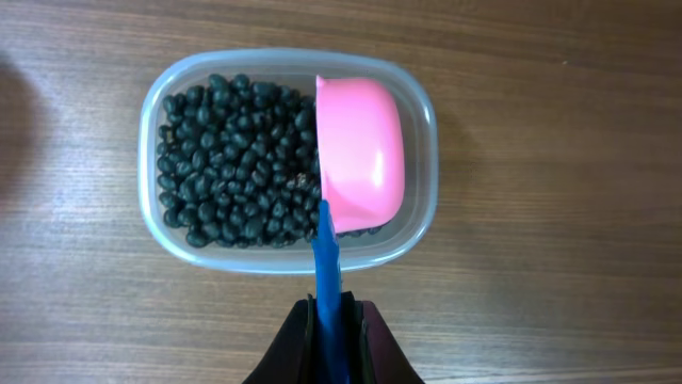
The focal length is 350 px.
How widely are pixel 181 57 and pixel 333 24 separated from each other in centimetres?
11.6

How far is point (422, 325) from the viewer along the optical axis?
26.6 centimetres

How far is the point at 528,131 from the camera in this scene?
0.923ft

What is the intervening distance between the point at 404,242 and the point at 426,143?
5.8 centimetres

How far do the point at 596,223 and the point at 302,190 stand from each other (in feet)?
0.816

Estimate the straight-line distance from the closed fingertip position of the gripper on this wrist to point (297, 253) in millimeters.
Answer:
99

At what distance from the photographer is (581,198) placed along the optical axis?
11.19 inches

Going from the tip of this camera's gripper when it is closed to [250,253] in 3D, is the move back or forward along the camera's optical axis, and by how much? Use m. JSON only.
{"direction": "forward", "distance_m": 0.094}

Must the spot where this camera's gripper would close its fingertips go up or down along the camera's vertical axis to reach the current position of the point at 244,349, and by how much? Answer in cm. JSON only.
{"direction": "down", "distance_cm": 8.0}

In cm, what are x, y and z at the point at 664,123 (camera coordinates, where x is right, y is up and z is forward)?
(28.2, 5.9, 29.5)

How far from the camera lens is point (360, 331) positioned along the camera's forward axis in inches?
2.95

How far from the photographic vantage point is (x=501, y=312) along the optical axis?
0.273 meters

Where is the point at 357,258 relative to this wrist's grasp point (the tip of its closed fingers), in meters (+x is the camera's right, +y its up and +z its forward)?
(0.011, -0.003, 0.099)

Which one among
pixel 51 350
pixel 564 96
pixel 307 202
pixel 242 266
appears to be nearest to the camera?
pixel 242 266

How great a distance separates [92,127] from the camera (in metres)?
0.244

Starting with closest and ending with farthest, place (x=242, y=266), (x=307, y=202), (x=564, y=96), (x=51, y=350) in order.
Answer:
1. (x=242, y=266)
2. (x=307, y=202)
3. (x=51, y=350)
4. (x=564, y=96)

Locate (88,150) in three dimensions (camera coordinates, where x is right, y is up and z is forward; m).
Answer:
(-0.176, 0.029, 0.243)

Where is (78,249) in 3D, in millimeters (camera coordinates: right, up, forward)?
(-182, -40, 240)

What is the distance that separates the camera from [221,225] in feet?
0.618

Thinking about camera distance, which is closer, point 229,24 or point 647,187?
point 229,24

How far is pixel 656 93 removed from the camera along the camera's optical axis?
0.296 metres

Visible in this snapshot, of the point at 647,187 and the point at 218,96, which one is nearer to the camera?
the point at 218,96

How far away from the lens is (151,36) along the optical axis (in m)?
0.251

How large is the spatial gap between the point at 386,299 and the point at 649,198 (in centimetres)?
24.2

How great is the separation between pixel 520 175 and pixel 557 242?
63 mm

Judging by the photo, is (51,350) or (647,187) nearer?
(51,350)

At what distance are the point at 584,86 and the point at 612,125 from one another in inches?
1.59
